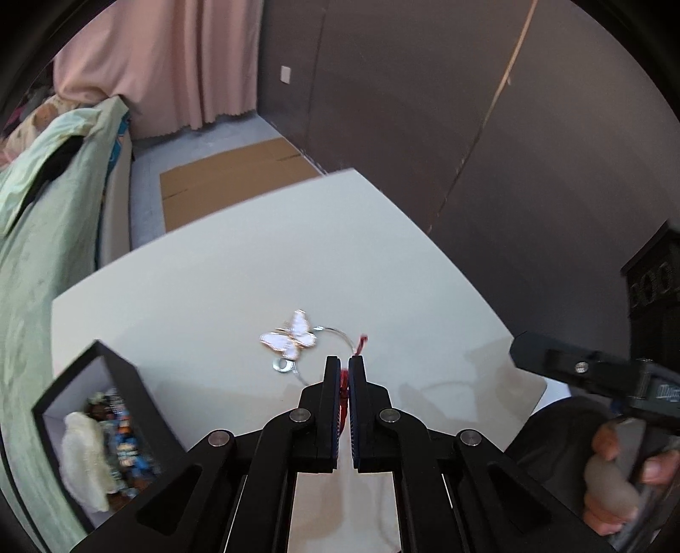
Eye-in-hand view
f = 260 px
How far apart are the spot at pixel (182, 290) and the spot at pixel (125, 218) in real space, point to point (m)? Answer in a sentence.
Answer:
The vector from the spot at pixel (182, 290) to the spot at pixel (125, 218) has a length of 0.747 m.
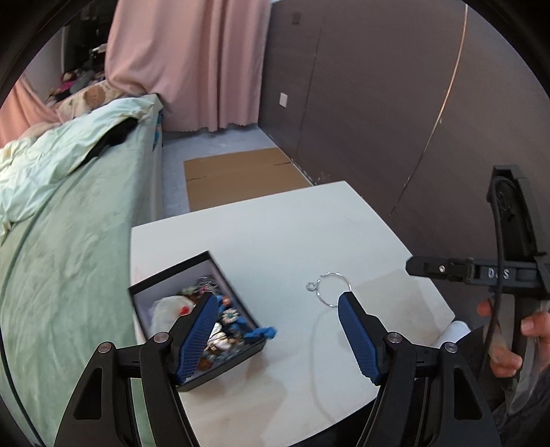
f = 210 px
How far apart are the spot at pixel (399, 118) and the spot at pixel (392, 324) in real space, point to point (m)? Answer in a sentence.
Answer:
The vector from the spot at pixel (399, 118) to the spot at pixel (392, 324) has a length of 0.673 m.
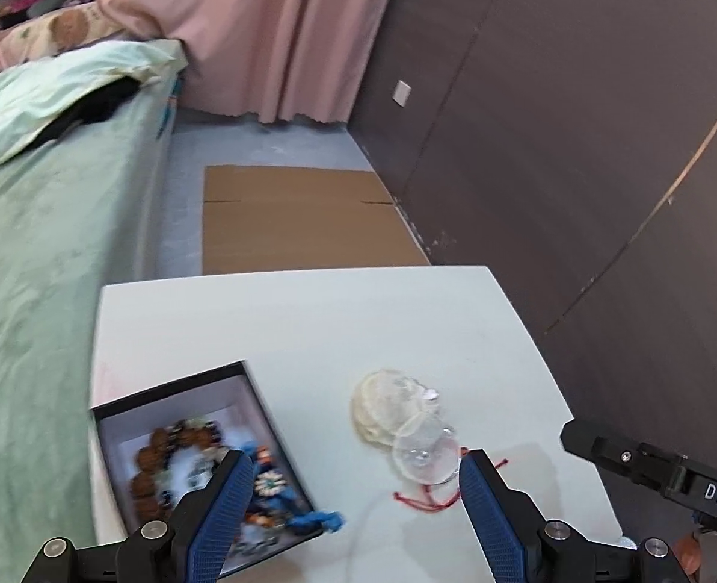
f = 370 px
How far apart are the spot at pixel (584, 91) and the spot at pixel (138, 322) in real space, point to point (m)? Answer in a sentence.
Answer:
The vector from the spot at pixel (584, 91) to the spot at pixel (138, 322) has a length of 0.881 m.
